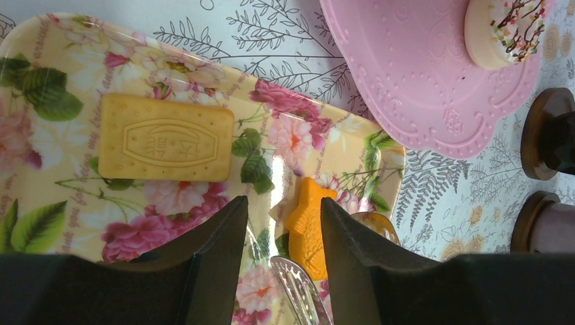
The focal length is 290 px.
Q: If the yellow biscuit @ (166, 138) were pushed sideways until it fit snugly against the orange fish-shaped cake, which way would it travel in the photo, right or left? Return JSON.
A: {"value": "right"}
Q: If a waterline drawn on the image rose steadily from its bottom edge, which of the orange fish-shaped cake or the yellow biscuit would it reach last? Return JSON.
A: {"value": "the yellow biscuit"}
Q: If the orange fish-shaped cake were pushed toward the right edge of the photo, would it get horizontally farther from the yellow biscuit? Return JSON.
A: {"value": "yes"}
